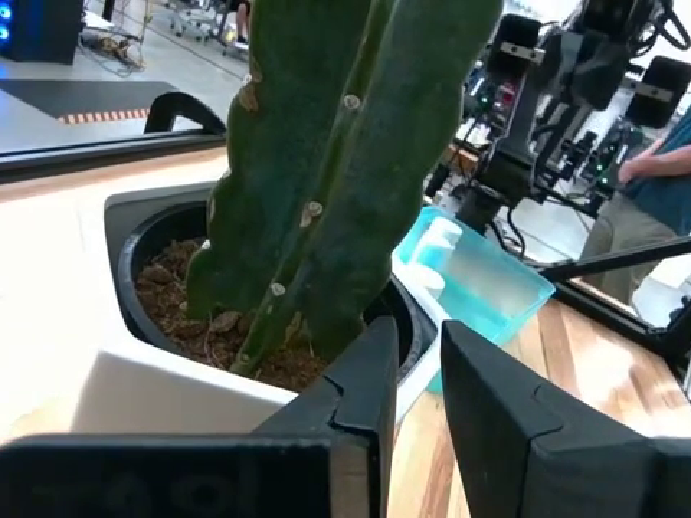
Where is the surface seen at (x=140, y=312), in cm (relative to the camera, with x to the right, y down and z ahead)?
(-6.1, 1.6, 14.3)

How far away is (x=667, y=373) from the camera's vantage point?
0.644 metres

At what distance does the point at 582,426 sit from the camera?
5.8cm

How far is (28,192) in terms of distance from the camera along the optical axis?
0.418 m

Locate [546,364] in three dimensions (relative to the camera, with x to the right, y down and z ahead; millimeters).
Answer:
(232, 122, 519)

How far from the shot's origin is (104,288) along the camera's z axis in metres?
0.137

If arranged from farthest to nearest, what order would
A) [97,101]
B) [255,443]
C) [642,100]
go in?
[97,101], [642,100], [255,443]

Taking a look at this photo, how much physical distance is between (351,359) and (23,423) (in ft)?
0.785

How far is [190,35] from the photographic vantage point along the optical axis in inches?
182.00

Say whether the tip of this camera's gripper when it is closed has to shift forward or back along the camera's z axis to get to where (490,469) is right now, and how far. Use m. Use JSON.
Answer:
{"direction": "back", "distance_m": 0.039}

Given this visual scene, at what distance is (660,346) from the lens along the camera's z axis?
0.683 meters

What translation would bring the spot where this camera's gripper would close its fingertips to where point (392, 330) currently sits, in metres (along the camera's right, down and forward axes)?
(-0.009, -0.005, -0.010)

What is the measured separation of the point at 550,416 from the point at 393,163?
0.098 metres

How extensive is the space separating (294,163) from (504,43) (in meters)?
0.421

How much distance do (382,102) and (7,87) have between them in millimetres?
3220

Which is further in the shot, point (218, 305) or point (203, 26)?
point (203, 26)

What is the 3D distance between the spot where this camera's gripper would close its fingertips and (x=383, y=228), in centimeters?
5.5

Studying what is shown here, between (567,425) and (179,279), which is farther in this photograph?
(179,279)

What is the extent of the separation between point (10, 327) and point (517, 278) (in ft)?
1.606

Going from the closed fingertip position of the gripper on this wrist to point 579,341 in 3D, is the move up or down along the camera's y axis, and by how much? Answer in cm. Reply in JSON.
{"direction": "down", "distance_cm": 9.4}

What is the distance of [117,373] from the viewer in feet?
0.405

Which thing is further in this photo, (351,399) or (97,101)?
(97,101)

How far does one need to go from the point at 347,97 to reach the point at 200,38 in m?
5.221

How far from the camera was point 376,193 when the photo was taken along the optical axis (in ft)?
0.483

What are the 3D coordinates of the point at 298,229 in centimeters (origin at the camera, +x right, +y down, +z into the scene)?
(-1.4, -0.9, 14.6)

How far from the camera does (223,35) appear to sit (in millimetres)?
4705

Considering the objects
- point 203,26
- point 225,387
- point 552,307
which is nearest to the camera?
point 225,387
